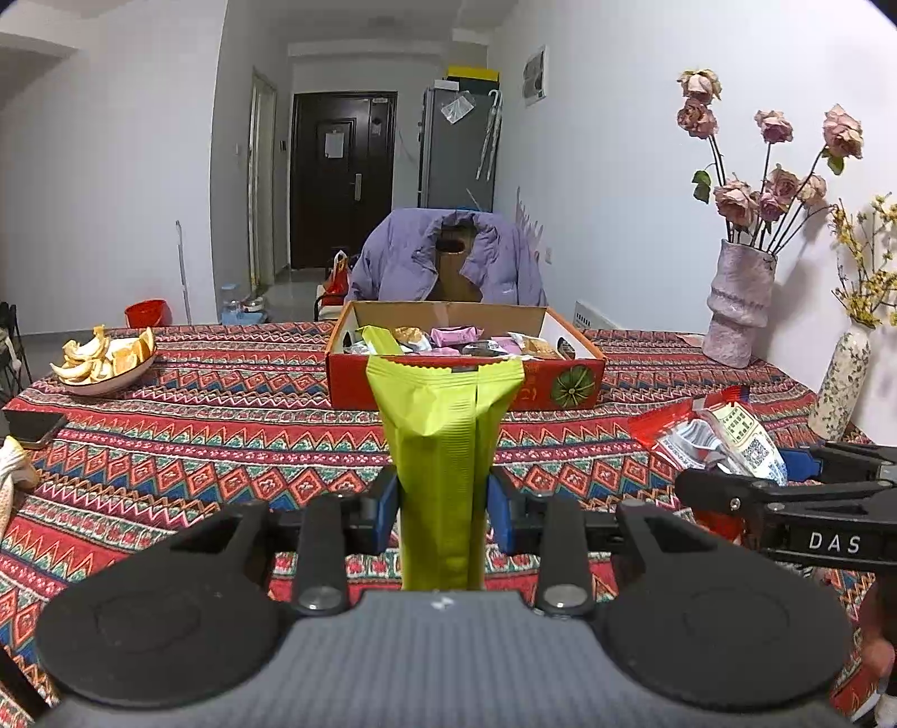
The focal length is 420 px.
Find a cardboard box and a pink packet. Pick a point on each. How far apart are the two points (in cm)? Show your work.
Cardboard box: pixel (555, 382), depth ≈ 47.9 cm
Pink packet: pixel (462, 335), depth ≈ 60.5 cm
Difference across the image ≈ 12.3 cm
Depth difference = 60.5 − 47.9 = 12.6 cm
Straight-line distance = √(difference across the image² + depth difference²) = √(12.3² + 12.6²) = 17.6 cm
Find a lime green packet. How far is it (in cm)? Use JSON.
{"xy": [440, 415], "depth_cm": 13.4}
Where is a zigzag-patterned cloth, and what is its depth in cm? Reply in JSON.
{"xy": [231, 418], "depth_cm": 43.4}
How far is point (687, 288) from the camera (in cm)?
99.7
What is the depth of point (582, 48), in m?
1.355
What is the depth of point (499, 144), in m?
2.750
